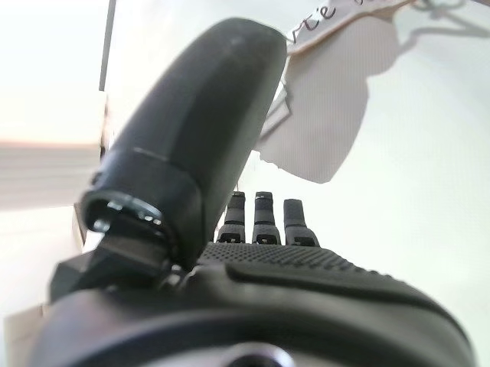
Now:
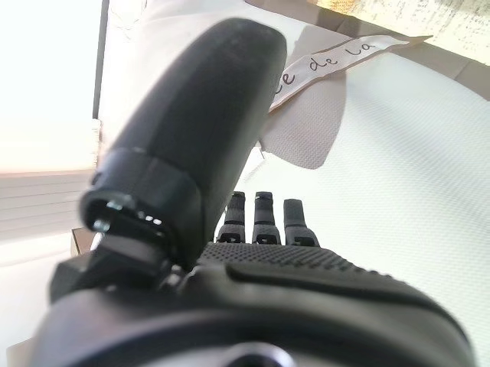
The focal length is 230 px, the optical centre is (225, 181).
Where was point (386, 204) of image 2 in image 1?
[450, 169]
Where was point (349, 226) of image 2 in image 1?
[398, 196]
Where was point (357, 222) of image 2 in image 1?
[410, 191]
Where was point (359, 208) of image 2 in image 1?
[413, 174]
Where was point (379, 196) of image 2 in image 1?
[441, 160]
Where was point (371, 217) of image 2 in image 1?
[429, 185]
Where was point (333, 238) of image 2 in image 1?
[374, 210]
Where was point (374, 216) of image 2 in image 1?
[433, 184]
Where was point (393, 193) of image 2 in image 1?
[459, 157]
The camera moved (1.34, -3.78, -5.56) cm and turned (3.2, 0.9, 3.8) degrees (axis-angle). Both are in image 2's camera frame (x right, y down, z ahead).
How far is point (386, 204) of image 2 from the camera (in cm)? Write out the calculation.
In image 1: (450, 169)
Lens distortion: small
With the camera's turn undone = (450, 169) rotated by (-3.2, -0.9, -3.8) degrees = (442, 167)
Parallax in x = 442 - 386 = 56 px
Pixels from centre = 442 - 225 = 217 px
Depth = (focal length × move right - pixels from centre × move ahead) / parallax = (230 × 1.34 - 217 × (-5.56)) / 56 = (308.2 - (-1206.52)) / 56 = 1514.72 / 56 = 27.0 cm
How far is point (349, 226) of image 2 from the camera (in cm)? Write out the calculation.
In image 1: (398, 196)
Lens distortion: small
With the camera's turn undone = (398, 196) rotated by (-3.2, -0.9, -3.8) degrees = (394, 197)
Parallax in x = 394 - 349 = 45 px
Pixels from centre = 394 - 225 = 169 px
Depth = (focal length × move right - pixels from centre × move ahead) / parallax = (230 × 1.34 - 169 × (-5.56)) / 45 = (308.2 - (-939.64)) / 45 = 1247.84 / 45 = 27.7 cm
